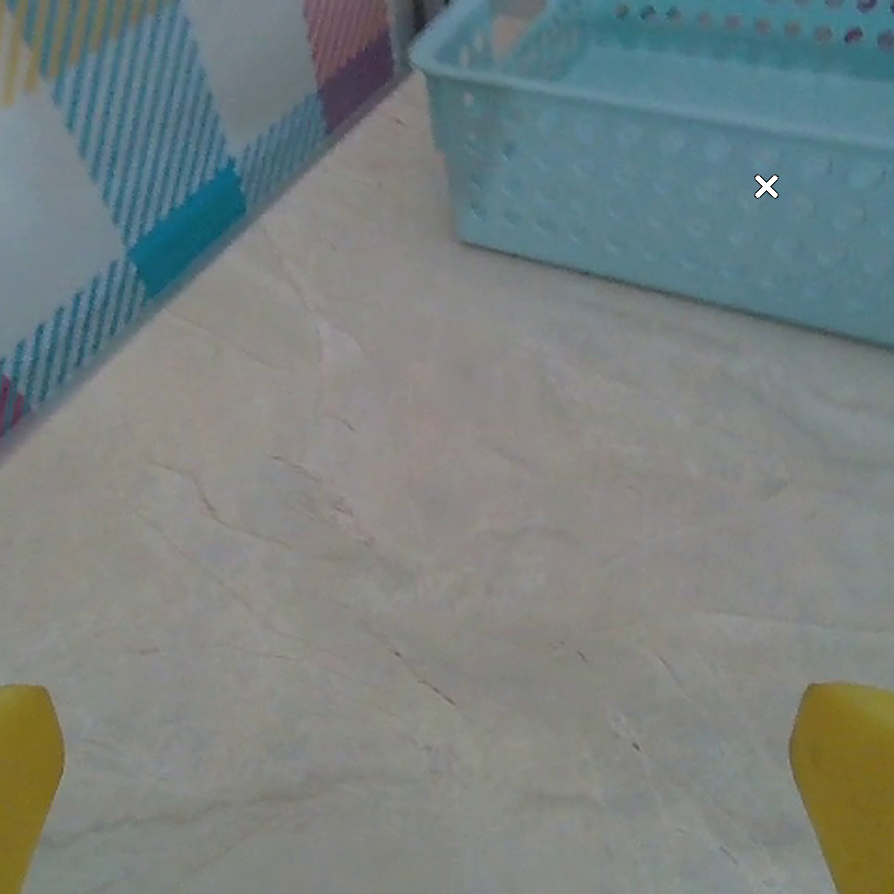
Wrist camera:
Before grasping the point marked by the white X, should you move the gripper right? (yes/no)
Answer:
yes
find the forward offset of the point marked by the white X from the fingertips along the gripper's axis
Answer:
18.5 cm
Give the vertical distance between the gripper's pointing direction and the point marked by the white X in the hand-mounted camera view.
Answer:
up by 4.5 cm
